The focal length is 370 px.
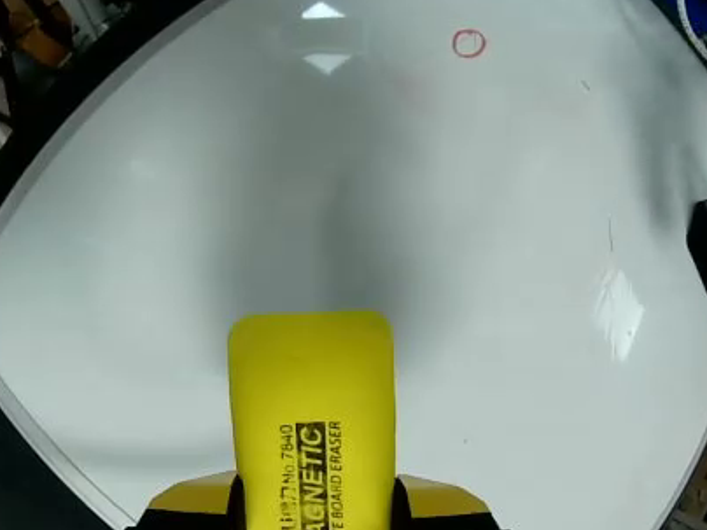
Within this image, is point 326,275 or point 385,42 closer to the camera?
point 326,275

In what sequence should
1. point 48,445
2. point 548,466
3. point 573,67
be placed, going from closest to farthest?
1. point 48,445
2. point 548,466
3. point 573,67

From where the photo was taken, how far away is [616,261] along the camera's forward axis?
0.21m

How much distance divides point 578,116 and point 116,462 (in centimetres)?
38.0

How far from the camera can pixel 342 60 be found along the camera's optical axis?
0.20 meters

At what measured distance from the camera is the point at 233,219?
0.18 m

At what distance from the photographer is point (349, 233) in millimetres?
185

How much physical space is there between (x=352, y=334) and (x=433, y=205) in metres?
0.12

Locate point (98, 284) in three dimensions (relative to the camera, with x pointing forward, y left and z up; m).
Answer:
(0.161, 0.133, -0.006)

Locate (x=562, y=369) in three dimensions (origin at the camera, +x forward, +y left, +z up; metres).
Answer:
(0.194, -0.130, -0.059)

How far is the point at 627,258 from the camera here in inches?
8.49

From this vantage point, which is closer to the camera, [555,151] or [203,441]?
[203,441]

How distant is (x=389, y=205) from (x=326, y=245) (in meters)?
0.04

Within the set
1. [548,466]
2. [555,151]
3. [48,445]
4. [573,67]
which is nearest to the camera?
[48,445]

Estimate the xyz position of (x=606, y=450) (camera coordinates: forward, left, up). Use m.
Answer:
(0.193, -0.186, -0.121)

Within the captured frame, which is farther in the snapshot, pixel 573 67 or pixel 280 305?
pixel 573 67

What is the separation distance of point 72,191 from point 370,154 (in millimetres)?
171

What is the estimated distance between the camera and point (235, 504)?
7.4 centimetres

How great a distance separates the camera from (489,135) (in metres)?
0.21

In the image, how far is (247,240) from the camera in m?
0.18

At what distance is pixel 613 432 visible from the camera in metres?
0.20

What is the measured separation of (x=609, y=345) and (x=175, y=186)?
0.931 ft

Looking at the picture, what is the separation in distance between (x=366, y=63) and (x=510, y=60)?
0.11 m
